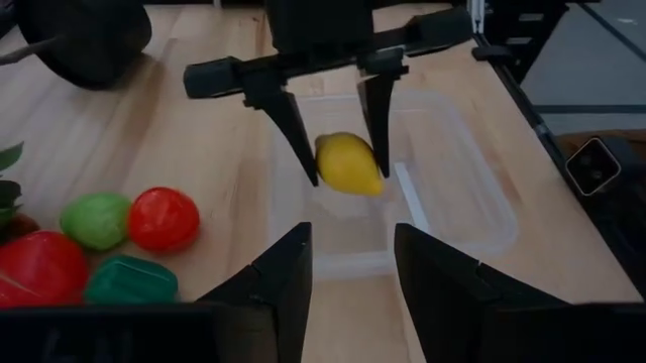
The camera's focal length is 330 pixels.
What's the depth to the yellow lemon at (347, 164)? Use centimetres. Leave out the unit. 23.4
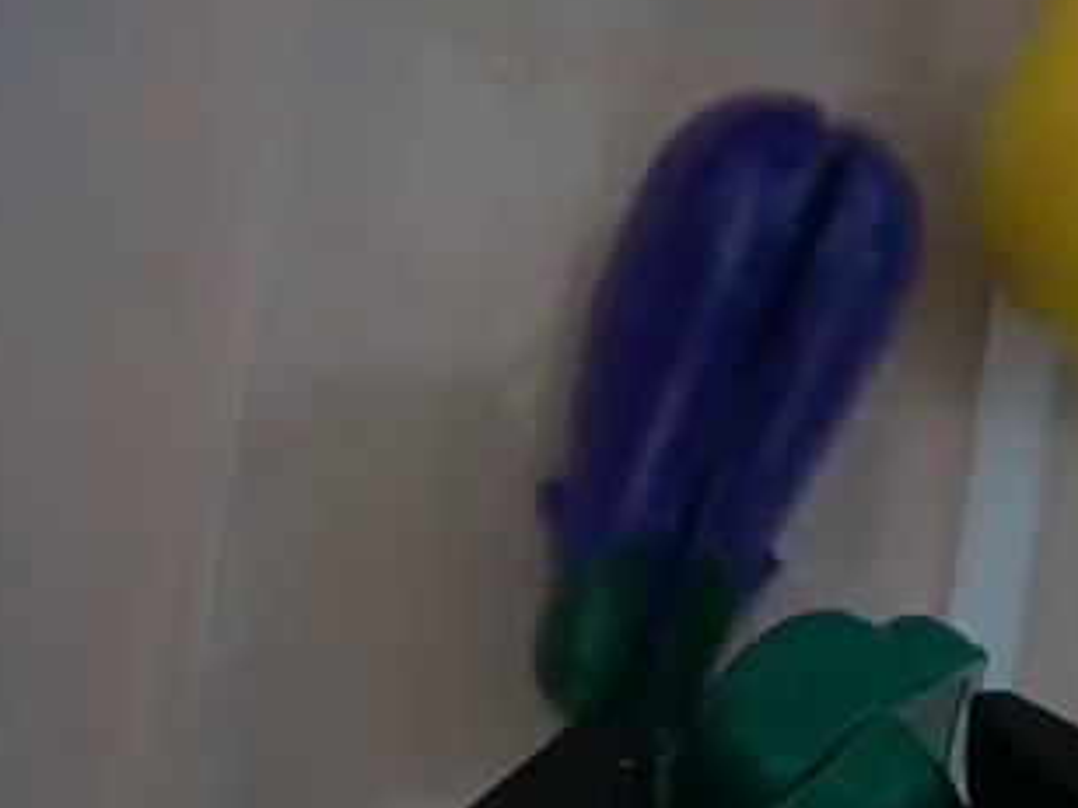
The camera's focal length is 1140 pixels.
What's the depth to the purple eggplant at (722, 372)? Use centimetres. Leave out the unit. 12.0
